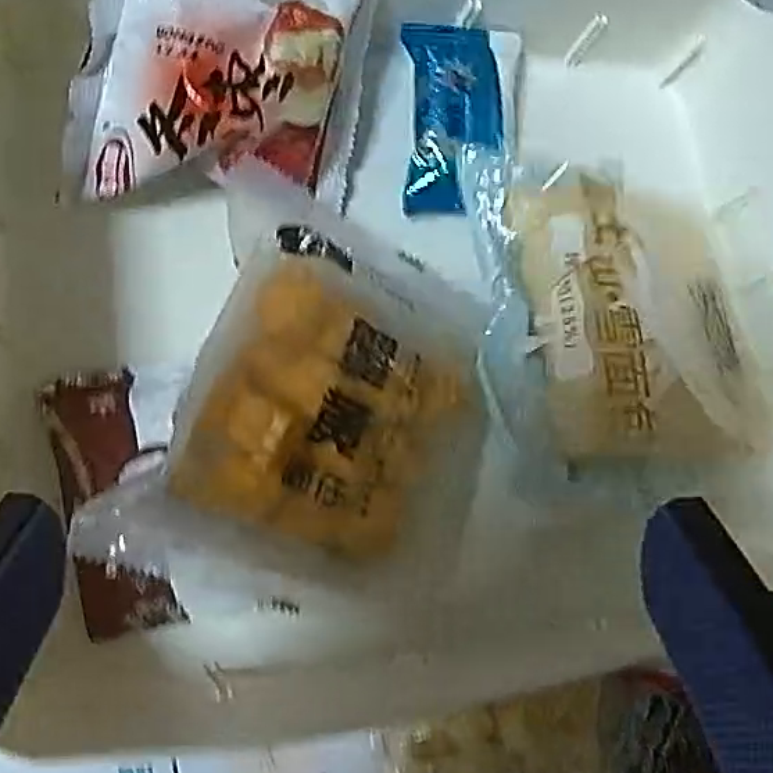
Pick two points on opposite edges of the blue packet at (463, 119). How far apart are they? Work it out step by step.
Actual size ≈ 3.8 cm
Endpoints: (412, 120), (507, 119)
Apparent size = sqrt((507 - 412)^2 + (120 - 119)^2) = 95 px
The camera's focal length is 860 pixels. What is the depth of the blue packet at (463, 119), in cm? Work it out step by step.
Depth = focal length * actual size / apparent size = 860 * 3.8 / 95 = 34.4 cm
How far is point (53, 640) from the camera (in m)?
0.231
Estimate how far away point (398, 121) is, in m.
0.335
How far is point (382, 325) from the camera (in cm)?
25.2
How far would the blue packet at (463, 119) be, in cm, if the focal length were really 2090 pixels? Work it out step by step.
Depth = focal length * actual size / apparent size = 2090 * 3.8 / 95 = 83.6 cm
